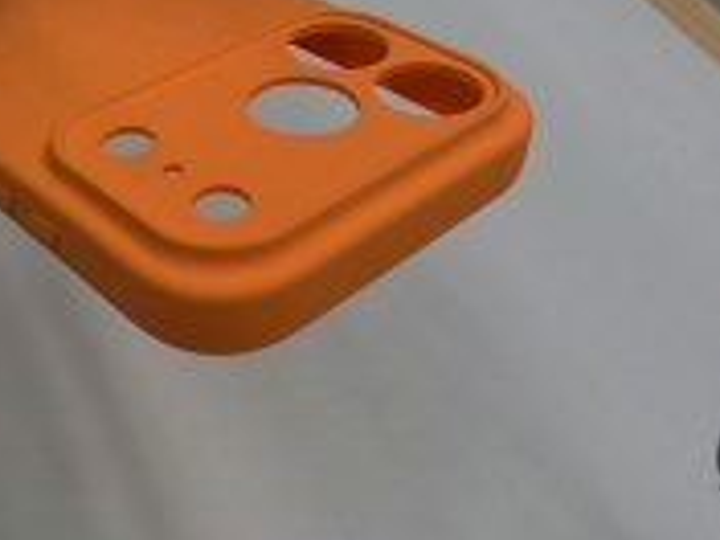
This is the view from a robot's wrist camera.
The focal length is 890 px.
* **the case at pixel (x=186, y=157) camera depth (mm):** 123
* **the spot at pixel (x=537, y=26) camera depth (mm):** 464
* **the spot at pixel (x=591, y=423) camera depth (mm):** 292
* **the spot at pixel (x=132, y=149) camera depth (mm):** 130
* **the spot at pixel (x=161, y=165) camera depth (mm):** 121
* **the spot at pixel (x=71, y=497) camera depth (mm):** 213
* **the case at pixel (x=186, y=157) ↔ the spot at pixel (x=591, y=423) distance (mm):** 204
